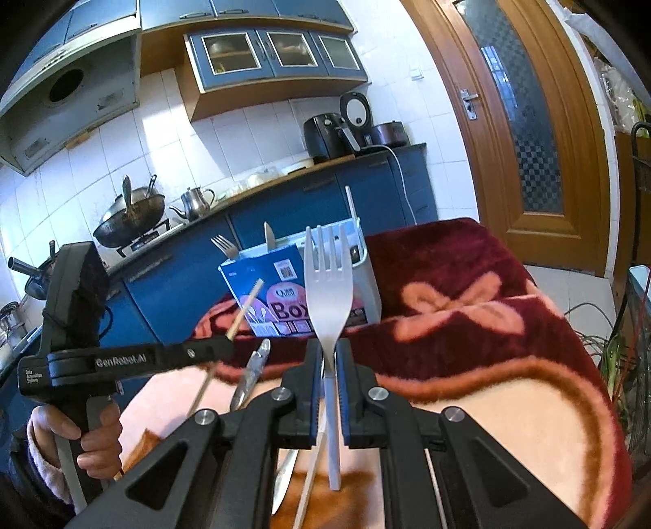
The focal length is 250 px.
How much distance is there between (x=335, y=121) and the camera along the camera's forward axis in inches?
43.22

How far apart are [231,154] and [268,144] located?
0.232 metres

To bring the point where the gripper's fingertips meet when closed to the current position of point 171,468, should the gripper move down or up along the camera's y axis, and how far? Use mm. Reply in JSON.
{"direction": "down", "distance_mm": 18}

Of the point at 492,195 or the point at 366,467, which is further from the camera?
the point at 492,195

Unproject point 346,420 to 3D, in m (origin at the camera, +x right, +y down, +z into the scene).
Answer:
(0.007, 0.045, 0.073)

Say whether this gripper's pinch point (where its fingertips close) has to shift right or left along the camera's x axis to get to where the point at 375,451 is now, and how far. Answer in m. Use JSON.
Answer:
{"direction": "right", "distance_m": 0.034}

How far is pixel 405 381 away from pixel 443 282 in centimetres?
16.9

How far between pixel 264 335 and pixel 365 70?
1.744 meters

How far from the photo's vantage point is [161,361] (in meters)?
0.127

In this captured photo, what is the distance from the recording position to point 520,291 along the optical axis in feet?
0.801

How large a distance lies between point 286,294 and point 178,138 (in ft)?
3.929

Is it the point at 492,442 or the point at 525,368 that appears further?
the point at 525,368

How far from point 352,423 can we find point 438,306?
0.870 feet

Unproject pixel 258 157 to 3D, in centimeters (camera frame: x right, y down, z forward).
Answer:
(-37.4, -68.8, 121.6)

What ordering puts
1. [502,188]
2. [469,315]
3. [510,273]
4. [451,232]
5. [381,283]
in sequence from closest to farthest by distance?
[469,315]
[510,273]
[381,283]
[451,232]
[502,188]

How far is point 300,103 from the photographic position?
4.244 ft

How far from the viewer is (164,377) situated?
31.9 centimetres

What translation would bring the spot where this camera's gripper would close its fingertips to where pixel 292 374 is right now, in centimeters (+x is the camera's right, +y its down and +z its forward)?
(-1.5, 0.1, -3.4)

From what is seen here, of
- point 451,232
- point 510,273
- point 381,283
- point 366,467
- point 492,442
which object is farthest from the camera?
point 451,232

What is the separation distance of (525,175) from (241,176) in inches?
59.77

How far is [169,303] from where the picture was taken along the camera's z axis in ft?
2.065

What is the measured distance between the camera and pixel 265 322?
32.6cm

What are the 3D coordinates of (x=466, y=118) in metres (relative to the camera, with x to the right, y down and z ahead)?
(0.757, -0.883, 0.967)

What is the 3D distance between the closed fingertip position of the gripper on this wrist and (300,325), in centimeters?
18.5

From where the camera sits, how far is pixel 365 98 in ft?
4.262

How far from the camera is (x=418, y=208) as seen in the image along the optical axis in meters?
1.321

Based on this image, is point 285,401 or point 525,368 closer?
point 285,401
